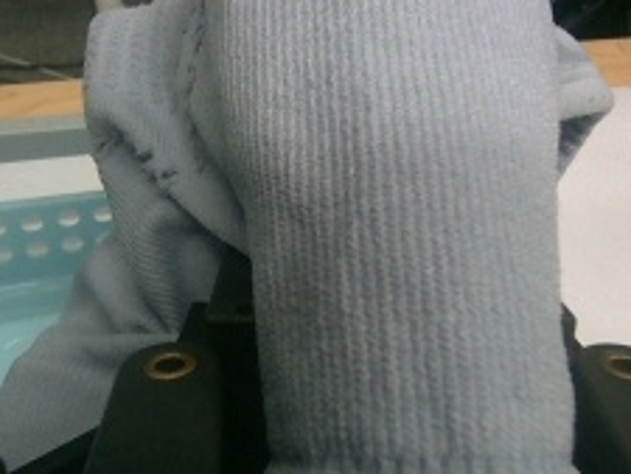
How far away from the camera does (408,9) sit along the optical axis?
0.228 ft

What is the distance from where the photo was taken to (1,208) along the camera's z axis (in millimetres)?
250

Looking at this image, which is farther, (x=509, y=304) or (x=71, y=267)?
(x=71, y=267)

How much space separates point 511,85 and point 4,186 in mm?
257

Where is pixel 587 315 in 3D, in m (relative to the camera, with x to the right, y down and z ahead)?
(0.152, 0.044, 0.341)

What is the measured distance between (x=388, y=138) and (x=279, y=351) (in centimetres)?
2.7

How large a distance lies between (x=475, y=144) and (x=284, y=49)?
25mm

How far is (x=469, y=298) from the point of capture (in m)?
0.063

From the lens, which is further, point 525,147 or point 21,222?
point 21,222

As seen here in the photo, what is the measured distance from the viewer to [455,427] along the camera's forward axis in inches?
2.37

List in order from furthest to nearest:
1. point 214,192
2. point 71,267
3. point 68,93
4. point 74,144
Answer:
point 68,93 → point 71,267 → point 74,144 → point 214,192

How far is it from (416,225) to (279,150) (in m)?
0.018

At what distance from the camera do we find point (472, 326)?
0.062 meters

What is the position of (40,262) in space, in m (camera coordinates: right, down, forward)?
(-0.125, 0.011, 0.273)

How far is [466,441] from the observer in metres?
0.060

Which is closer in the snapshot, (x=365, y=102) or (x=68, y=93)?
(x=365, y=102)

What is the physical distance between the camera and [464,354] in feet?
0.203

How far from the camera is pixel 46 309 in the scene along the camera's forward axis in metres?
0.277

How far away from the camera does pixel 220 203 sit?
9.9 centimetres

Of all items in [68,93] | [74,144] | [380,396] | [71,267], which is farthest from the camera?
[68,93]

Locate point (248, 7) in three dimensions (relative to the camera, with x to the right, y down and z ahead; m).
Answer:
(-0.008, -0.028, 0.075)
